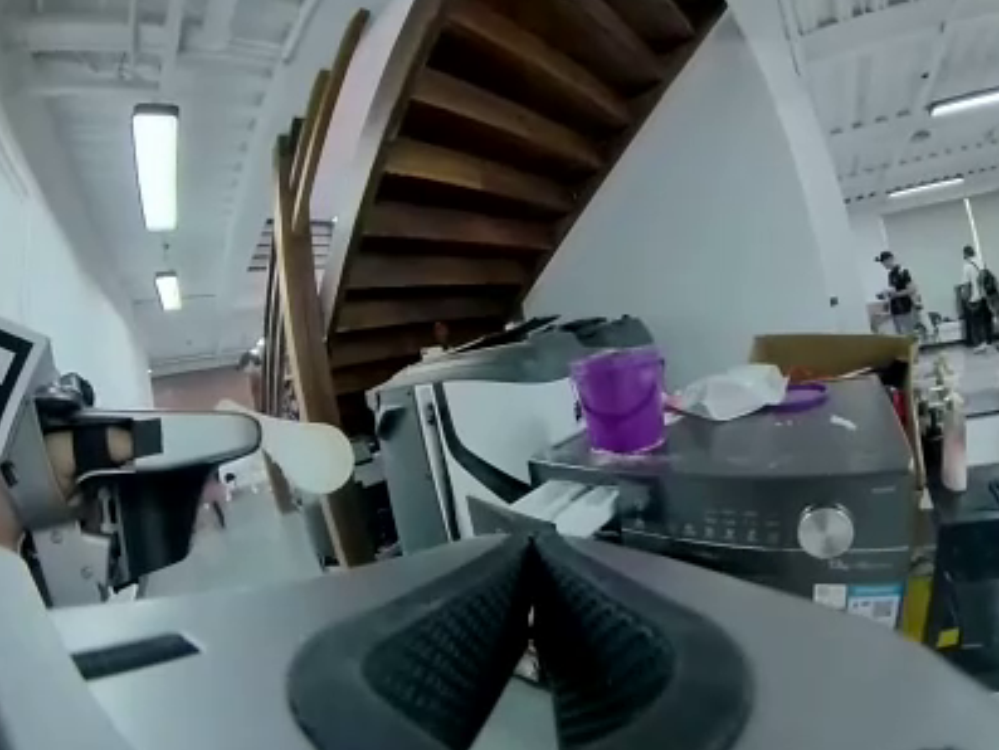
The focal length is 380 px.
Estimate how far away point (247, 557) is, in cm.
214.9
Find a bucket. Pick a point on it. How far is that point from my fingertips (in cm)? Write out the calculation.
Where the fingertips would meet: at (521, 528), depth ≈ 10.7 cm
Bucket: at (617, 383), depth ≈ 61.1 cm
Forward = object depth - fingertip depth = 61.1 - 10.7 = 50.4 cm
Right of the fingertips ≈ 12.6 cm
Down from the fingertips ≈ 0.1 cm
Distance = sqrt(forward^2 + right^2 + down^2) = sqrt(50.4^2 + 12.6^2 + 0.1^2) = 52.0 cm
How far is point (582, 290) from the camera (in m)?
2.178
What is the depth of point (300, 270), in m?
1.591
